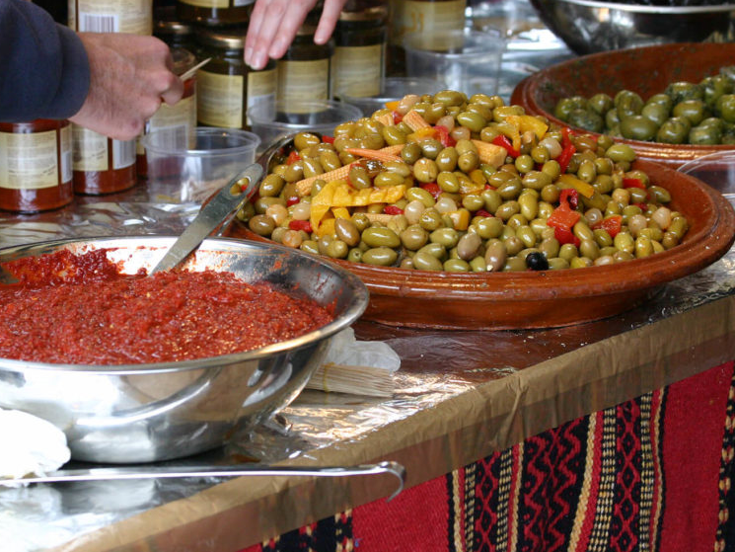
<question>How much distance separates the camera from the terracotta dish at x=549, y=286?
(A) 1.0 m (B) 1.5 m</question>
<answer>(B) 1.5 m</answer>
<question>How much distance separates the camera from the surface at x=2, y=203?
(A) 1.8 m (B) 1.2 m</question>
<answer>(A) 1.8 m</answer>
<question>How much distance separates the camera from the stainless steel bowl at x=139, y=390?
(A) 0.6 m (B) 1.2 m</question>
<answer>(B) 1.2 m</answer>
